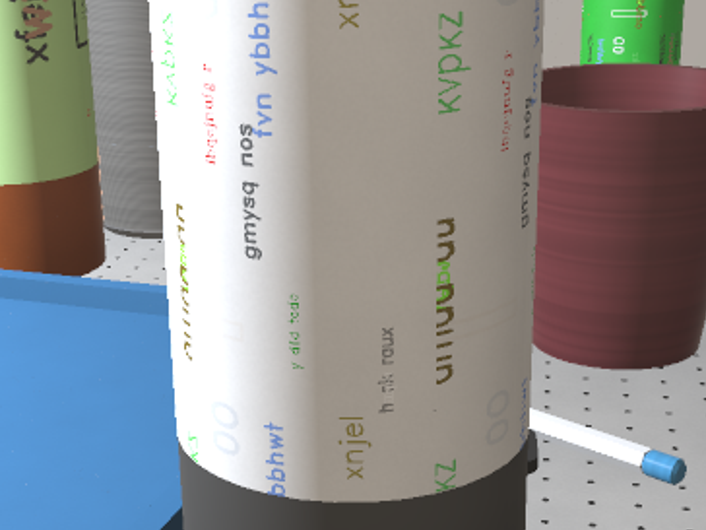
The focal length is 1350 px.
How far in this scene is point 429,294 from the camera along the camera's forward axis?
24.8 centimetres

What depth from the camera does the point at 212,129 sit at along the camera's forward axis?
24.4cm

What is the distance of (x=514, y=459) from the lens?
27.7cm

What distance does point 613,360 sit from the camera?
41.9 centimetres

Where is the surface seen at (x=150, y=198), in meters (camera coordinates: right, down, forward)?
(-0.083, -0.027, 0.546)

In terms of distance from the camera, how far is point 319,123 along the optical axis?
235 mm

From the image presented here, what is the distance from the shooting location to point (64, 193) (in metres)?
0.498

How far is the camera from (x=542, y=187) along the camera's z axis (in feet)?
1.337

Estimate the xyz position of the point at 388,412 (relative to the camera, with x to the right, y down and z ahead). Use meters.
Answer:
(0.007, 0.028, 0.253)

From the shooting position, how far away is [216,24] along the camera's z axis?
0.776ft

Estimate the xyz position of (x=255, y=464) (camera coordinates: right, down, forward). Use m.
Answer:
(-0.019, 0.039, 0.261)

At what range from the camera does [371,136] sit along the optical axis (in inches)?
9.29
